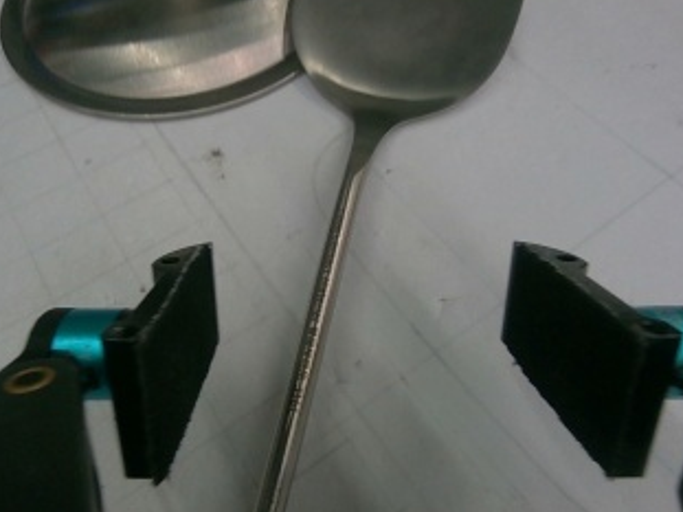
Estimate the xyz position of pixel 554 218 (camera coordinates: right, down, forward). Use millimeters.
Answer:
(65, -11, 150)

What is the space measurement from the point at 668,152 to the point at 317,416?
14.3 centimetres

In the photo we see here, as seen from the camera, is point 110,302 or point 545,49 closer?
point 110,302

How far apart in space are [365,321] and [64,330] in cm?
7.9

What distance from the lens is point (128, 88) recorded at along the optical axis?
16.8cm

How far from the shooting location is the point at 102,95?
167 mm

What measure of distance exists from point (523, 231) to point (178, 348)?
110mm

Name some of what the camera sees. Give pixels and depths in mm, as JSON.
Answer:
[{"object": "metal spatula", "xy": [330, 291], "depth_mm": 136}]

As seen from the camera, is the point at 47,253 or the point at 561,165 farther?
the point at 561,165

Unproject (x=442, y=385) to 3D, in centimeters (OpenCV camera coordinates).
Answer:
(2.6, 3.3, 12.5)

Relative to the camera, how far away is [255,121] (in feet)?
0.547

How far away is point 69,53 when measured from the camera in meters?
0.176

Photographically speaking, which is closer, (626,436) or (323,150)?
(626,436)

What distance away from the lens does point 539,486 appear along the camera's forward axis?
114 mm

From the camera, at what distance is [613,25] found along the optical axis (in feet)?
0.640

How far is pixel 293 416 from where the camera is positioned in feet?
0.393

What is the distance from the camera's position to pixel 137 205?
149 mm
